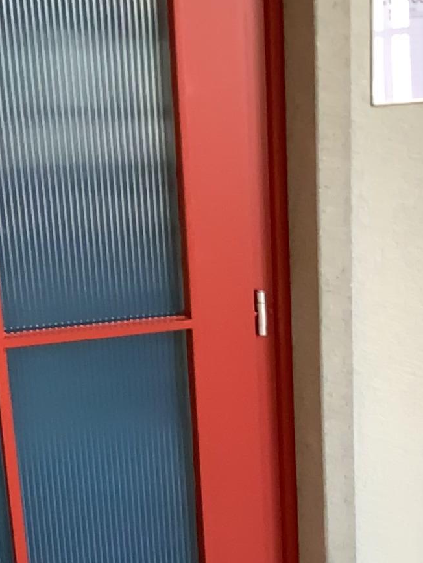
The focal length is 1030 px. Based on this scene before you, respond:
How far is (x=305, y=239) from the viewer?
77.4 inches

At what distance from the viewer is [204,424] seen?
6.83 feet

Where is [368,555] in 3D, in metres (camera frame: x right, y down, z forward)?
(0.33, 0.58, 2.16)

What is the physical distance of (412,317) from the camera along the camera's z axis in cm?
207

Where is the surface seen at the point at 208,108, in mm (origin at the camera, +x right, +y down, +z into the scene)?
(-6, -323, 1964)

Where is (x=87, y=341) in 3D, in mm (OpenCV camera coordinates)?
(-239, 116, 1970)

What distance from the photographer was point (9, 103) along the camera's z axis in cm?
192

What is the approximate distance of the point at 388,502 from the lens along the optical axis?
84.4 inches

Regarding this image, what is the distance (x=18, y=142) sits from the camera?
1.94m

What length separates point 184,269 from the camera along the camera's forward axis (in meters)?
2.03

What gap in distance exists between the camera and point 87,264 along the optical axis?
200 centimetres

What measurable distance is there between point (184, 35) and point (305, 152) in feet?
1.01

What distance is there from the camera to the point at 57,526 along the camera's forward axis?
203 cm
